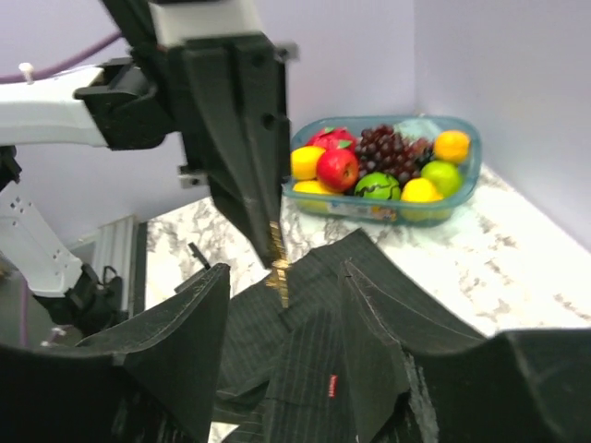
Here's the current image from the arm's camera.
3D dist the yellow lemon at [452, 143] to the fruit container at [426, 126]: 4 inches
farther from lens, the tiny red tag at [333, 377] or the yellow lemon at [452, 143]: the yellow lemon
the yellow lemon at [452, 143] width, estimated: 2 inches
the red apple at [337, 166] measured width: 3 inches
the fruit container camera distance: 29 inches
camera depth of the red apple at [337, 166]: 25 inches
